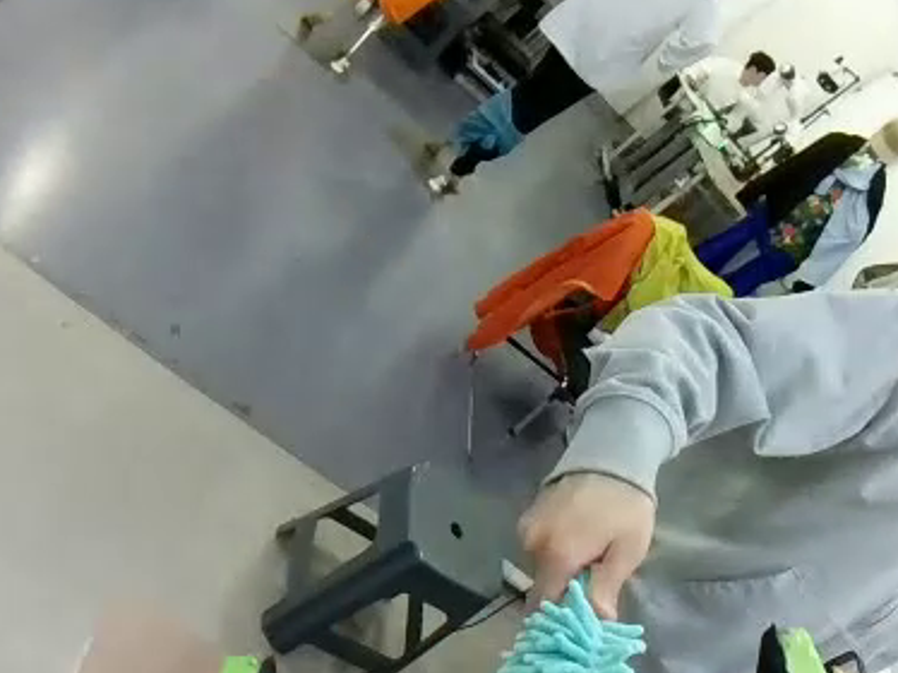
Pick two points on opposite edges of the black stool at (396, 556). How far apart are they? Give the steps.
True size ≈ 55.0 cm
Edges: (274, 649), (477, 496)
Size in pixels = sqrt((477 - 274)^2 + (649 - 496)^2) = 254 px
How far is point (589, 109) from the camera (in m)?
6.586
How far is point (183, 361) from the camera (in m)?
2.066
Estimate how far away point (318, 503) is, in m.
2.119
